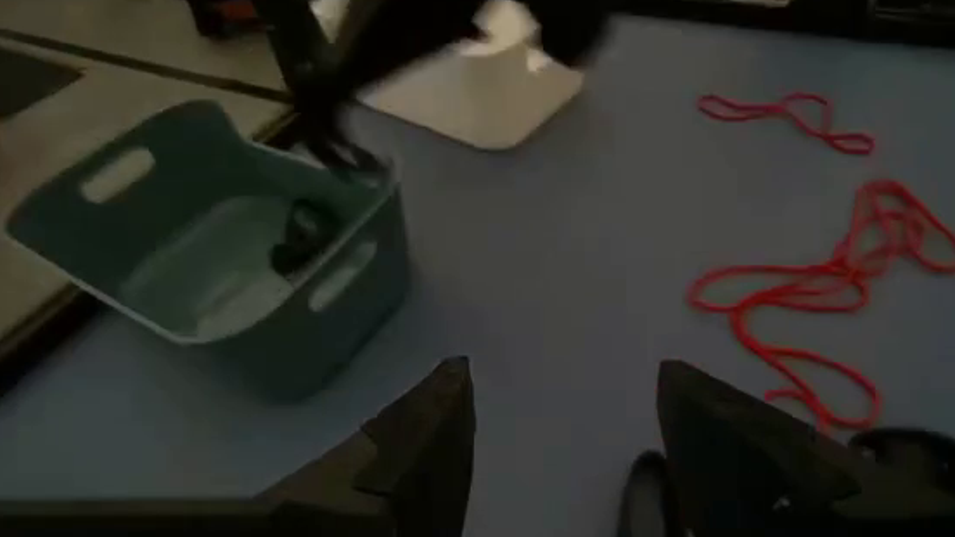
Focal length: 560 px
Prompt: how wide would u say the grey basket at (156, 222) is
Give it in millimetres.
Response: Roughly 134 mm.

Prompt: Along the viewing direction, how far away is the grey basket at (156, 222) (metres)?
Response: Its depth is about 0.37 m.

